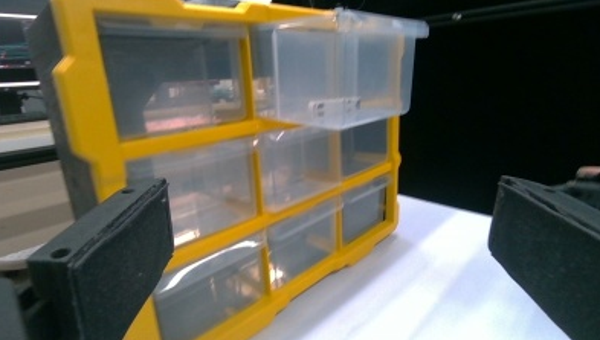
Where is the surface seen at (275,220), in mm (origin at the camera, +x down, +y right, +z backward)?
(51, -25, -338)

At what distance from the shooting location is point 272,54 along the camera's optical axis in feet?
0.883

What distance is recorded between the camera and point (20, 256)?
3.623 feet

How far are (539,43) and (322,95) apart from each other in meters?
1.100

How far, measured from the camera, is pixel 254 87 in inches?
11.60

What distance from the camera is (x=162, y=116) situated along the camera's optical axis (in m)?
0.250

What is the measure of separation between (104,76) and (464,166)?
134.1cm

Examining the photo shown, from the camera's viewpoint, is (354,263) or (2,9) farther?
(2,9)

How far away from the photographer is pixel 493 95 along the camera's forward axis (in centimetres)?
114.8

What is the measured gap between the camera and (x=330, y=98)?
24.4 cm

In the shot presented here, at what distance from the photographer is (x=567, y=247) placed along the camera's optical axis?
7.1 centimetres

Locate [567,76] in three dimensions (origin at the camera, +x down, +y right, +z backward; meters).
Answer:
(-0.279, 0.799, -0.998)

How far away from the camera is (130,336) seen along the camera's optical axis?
0.244 meters

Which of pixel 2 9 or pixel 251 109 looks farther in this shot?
pixel 2 9

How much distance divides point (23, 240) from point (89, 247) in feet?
4.701

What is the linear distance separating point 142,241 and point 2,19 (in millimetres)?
1733

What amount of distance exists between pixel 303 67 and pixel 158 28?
10.5 cm

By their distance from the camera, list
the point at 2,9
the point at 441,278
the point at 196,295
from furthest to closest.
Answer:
the point at 2,9
the point at 441,278
the point at 196,295

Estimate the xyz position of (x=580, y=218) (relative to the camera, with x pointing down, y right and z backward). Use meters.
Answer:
(0.010, 0.058, -0.069)

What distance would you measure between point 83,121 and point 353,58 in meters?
0.185

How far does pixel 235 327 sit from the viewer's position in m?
0.318

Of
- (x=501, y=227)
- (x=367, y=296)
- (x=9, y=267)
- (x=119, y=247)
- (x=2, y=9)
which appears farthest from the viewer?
(x=2, y=9)

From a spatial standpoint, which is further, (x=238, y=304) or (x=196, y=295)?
(x=238, y=304)
